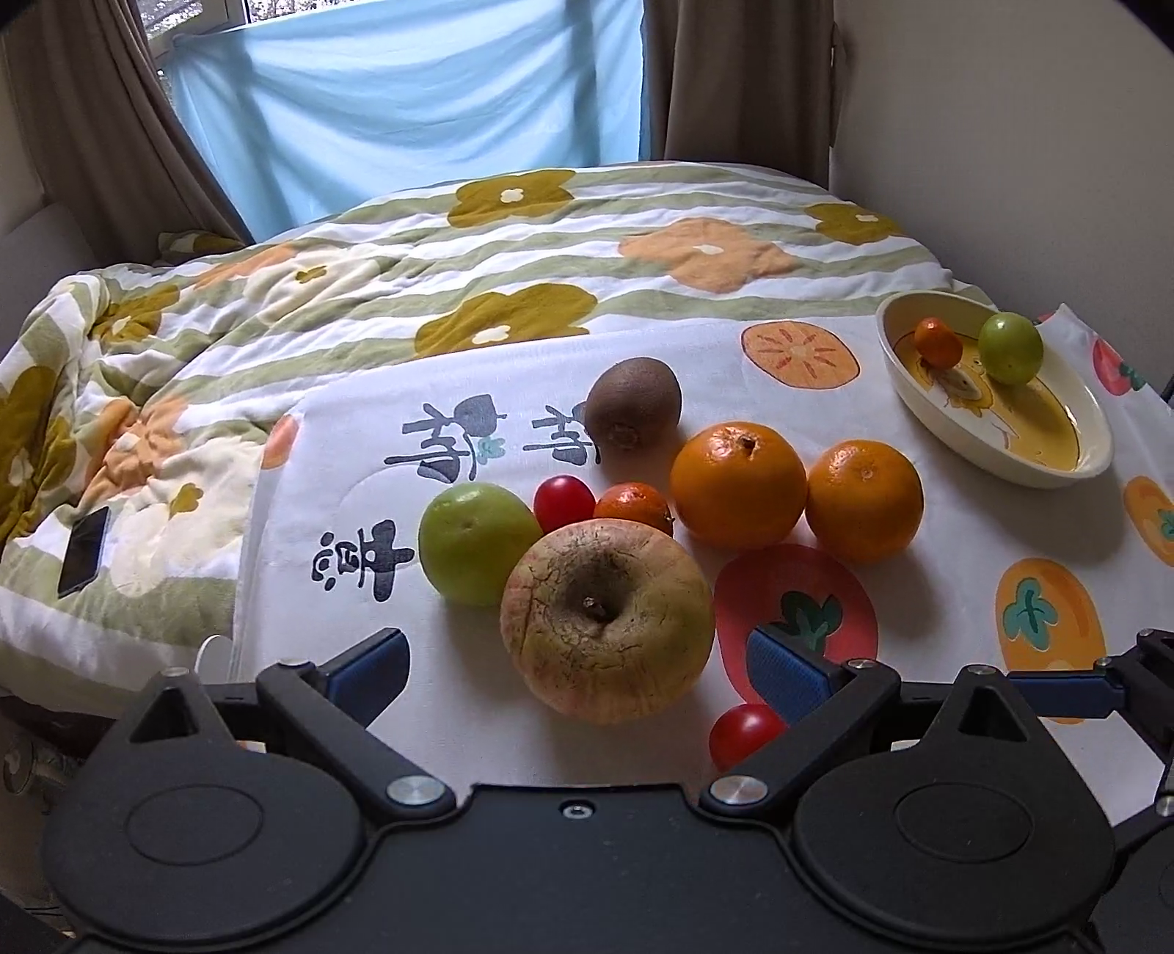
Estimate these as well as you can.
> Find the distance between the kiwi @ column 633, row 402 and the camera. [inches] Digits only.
10.5
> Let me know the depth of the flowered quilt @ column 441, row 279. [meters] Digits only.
0.827
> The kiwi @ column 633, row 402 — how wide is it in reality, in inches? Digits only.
2.0
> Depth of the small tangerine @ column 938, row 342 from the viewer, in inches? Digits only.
11.7
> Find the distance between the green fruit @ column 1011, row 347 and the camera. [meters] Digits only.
0.278
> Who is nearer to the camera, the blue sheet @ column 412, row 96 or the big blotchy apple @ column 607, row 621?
big blotchy apple
